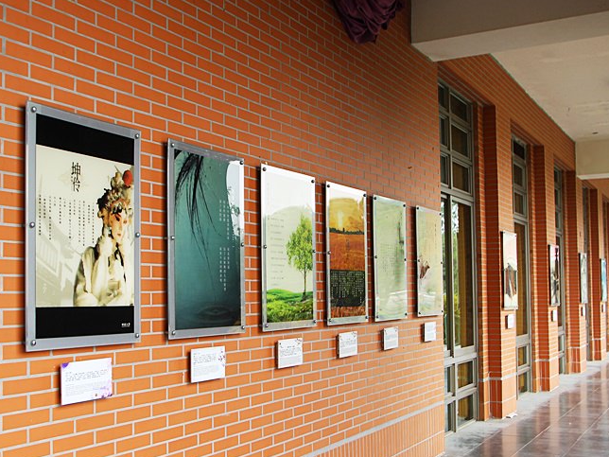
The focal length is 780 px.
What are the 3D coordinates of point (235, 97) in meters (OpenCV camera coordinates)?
(-0.36, -0.68, 4.11)

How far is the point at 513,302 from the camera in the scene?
382 inches

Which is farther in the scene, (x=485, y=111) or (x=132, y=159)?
(x=485, y=111)

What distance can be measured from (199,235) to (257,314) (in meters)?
0.70

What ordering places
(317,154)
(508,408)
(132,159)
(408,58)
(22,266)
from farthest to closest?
(508,408)
(408,58)
(317,154)
(132,159)
(22,266)

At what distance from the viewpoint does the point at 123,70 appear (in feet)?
10.8

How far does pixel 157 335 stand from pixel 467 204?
617 cm

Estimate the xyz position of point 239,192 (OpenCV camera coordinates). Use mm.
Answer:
(-341, -188, 4097)

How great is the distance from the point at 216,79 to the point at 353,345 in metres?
2.17

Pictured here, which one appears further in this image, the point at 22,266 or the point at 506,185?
the point at 506,185

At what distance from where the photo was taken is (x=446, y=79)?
26.4 feet

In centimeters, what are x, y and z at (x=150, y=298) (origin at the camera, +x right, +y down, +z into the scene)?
(-68, 31, 341)

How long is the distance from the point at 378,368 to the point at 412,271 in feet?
3.52

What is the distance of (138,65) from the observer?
3.39 m

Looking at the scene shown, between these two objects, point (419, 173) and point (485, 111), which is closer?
point (419, 173)

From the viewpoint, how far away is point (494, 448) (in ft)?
24.3

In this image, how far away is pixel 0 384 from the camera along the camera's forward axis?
2.60m

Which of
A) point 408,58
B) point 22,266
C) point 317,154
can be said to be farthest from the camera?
point 408,58

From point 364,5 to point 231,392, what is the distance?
9.33ft

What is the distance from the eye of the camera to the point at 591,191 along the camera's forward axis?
16.4 m

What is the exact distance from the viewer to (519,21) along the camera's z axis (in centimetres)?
604

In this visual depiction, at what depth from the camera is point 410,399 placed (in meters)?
6.29

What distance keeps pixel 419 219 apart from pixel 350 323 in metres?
1.68
